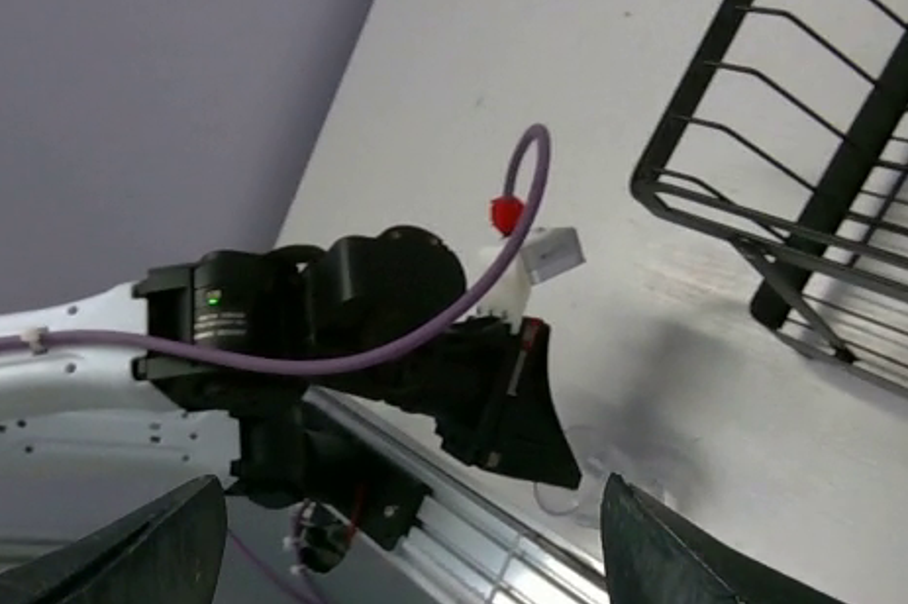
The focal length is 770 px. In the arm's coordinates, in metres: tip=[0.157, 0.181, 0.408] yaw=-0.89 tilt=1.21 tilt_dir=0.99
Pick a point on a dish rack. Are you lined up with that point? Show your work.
Dish rack: at (850, 134)
Where the gripper would land, going straight down: (876, 548)
Offset right in the image ≈ 0.026 m, after correcting for the viewing angle (in raw pixels, the point is left of the landing spot)
Offset up in the image ≈ 0.230 m
Image right, in the arm's axes = (cos(yaw), sin(yaw)) = (cos(-0.89), sin(-0.89)) = (0.629, -0.777)
Image up, in the arm's axes = (-sin(yaw), cos(yaw)) = (0.777, 0.629)
Move = offset right × image right + offset up × image up = 0.026 × (0.629, -0.777) + 0.230 × (0.777, 0.629) = (0.195, 0.124) m
Goal = tip + move = (0.157, 0.181) + (0.195, 0.124) = (0.352, 0.305) m
Length of the move = √(0.195² + 0.124²) = 0.231 m
Lined up (within 0.02 m)? 0.231 ≥ 0.02, so no
